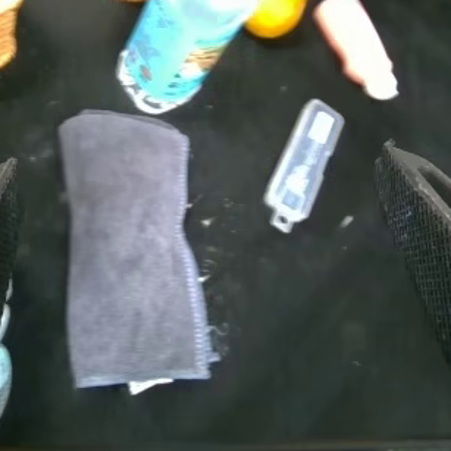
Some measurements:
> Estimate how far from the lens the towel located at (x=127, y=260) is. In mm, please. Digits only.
301
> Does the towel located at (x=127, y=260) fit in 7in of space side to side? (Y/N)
Y
